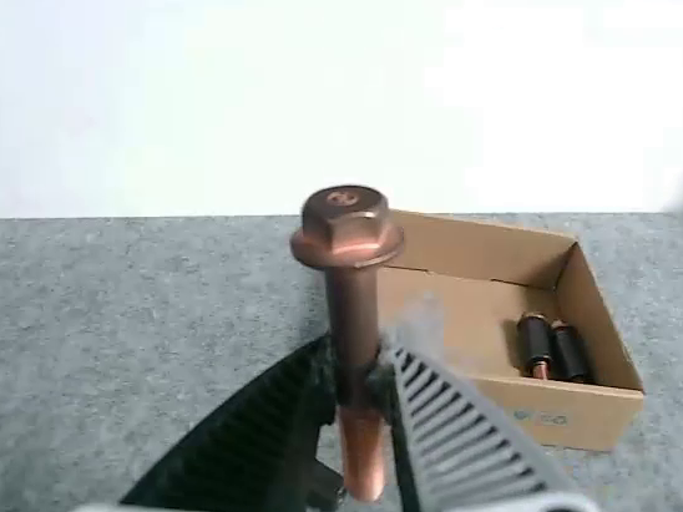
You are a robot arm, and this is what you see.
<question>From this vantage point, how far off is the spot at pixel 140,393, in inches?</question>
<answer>about 12.2 inches</answer>
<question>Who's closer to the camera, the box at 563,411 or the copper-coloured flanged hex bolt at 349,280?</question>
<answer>the copper-coloured flanged hex bolt</answer>
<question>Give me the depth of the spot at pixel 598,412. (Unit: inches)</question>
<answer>about 11.8 inches</answer>
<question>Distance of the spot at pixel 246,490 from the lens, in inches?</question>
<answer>about 3.4 inches</answer>
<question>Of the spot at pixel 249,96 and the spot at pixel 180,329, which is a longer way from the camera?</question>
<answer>the spot at pixel 249,96</answer>
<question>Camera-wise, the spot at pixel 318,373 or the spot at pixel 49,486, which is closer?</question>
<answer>the spot at pixel 318,373</answer>
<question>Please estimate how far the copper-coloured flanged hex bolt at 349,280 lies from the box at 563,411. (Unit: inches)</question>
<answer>about 9.5 inches</answer>
